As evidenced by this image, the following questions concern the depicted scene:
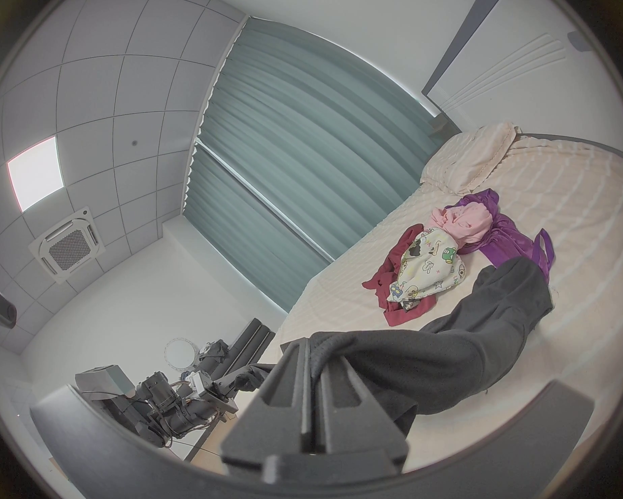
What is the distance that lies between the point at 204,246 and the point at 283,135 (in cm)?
240.6

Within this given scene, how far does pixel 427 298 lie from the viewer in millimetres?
416

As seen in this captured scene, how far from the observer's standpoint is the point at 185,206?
9.286 feet

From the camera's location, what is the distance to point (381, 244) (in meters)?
1.05

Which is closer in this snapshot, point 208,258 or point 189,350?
point 189,350

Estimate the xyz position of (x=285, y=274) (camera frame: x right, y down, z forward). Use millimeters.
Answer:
(-399, 393, 2672)

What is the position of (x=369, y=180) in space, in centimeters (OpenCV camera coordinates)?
(55.7, -65.8, 157.7)

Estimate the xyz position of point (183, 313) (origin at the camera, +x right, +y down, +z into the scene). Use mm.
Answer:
(-2101, 1065, 2384)

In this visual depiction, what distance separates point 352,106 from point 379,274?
1511mm

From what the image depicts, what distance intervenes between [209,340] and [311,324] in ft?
7.72

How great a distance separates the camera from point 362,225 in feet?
6.00

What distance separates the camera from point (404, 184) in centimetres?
147.4

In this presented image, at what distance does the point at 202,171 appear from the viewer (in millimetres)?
2250

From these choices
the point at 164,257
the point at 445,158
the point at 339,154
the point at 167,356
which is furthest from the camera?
the point at 164,257

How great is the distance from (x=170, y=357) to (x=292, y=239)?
257.9cm

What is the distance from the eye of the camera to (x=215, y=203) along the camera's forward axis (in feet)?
8.12

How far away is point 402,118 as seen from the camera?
120.0 cm

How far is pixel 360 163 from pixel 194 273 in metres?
3.19

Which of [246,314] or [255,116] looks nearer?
[255,116]

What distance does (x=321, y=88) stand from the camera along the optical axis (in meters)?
1.27

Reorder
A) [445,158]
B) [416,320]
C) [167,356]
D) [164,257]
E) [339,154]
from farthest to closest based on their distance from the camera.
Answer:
1. [164,257]
2. [167,356]
3. [339,154]
4. [445,158]
5. [416,320]

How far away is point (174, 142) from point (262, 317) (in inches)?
118.54

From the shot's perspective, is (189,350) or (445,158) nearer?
(445,158)
